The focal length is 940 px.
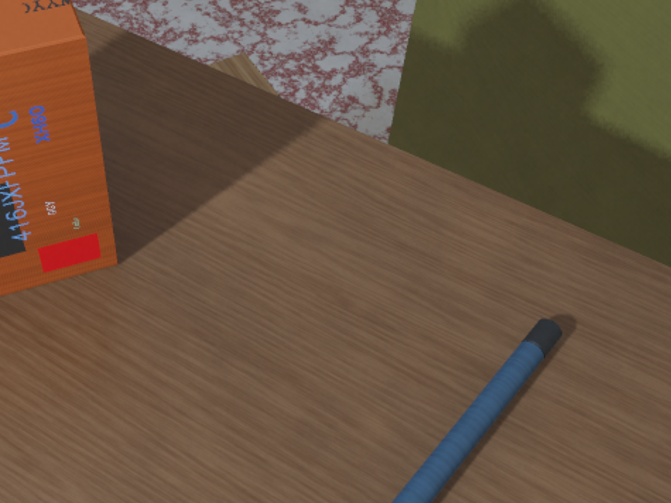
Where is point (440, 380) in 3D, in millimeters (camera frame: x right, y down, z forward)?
(37, 46, 342)

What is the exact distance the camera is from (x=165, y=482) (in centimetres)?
30.7

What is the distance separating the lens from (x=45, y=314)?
0.342 meters

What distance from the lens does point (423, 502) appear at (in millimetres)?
304

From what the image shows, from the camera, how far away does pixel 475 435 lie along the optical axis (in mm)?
321

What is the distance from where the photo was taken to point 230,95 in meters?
0.423

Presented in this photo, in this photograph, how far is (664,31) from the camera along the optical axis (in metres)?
0.652

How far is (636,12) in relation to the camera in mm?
666

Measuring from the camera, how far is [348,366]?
0.342 metres

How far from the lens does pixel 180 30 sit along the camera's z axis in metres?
2.043

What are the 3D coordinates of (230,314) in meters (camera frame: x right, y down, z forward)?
(-0.039, 0.024, 0.350)
